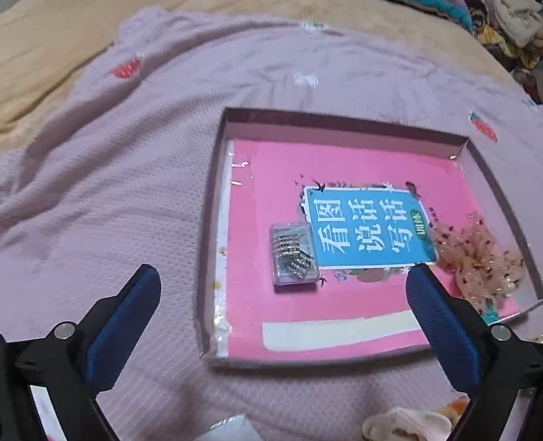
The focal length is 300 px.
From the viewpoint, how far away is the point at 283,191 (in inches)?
10.81

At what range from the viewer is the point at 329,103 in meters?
0.357

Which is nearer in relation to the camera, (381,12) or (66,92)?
(66,92)

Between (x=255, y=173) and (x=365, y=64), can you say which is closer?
(x=255, y=173)

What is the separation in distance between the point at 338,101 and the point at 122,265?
1.031 ft

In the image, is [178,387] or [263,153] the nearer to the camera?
[178,387]

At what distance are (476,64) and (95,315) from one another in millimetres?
920

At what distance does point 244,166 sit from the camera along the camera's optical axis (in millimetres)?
285

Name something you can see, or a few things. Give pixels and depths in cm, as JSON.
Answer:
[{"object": "lilac strawberry-print blanket", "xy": [85, 167], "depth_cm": 24.6}, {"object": "blue Chinese title panel", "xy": [368, 228], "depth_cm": 25.8}, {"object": "shallow dark-rimmed cardboard box lid", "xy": [211, 226], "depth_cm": 22.4}]

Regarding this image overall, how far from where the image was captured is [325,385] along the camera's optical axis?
18.5 centimetres

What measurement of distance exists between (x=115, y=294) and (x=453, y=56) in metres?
0.854

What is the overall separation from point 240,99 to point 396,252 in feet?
0.792

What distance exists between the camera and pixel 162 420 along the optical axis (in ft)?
0.512

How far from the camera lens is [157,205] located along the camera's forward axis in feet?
0.805

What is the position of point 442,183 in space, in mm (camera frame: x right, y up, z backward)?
(199, 39, -311)

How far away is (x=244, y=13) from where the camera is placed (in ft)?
1.786

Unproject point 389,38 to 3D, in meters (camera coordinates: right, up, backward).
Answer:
(0.274, 0.416, -0.569)

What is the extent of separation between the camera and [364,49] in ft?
1.556
